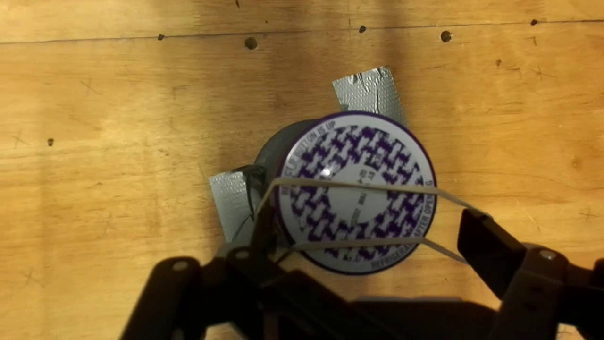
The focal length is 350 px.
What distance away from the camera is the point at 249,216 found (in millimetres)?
269

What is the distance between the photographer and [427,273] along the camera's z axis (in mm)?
280

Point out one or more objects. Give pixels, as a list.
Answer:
- tan rubber band (356,185)

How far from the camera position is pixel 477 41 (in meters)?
0.290

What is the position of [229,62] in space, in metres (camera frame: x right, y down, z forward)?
(-0.058, -0.087, 0.273)

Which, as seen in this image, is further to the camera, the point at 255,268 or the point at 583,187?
the point at 583,187

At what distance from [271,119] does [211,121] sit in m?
0.047

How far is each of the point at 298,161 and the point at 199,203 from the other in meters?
0.154

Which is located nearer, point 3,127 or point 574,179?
point 3,127

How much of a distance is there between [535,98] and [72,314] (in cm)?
40.4

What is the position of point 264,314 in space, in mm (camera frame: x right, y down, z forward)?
(-11, 40, 97)

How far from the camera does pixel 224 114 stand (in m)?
0.272

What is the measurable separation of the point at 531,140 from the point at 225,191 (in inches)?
10.06

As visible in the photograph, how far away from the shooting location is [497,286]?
0.131m

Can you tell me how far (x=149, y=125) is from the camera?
0.876ft

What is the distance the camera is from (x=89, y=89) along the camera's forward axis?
0.868 ft

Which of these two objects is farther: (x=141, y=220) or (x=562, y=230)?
(x=562, y=230)

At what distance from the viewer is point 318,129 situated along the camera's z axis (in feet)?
0.455
